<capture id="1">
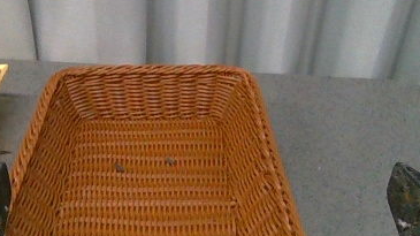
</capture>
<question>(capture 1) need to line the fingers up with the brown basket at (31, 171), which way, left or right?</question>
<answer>left</answer>
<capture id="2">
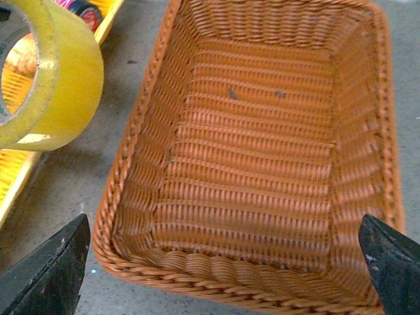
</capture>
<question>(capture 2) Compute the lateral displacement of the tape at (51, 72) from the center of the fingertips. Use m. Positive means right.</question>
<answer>-0.089</answer>
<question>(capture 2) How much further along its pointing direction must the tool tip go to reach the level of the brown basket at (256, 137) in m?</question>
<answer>0.237</answer>
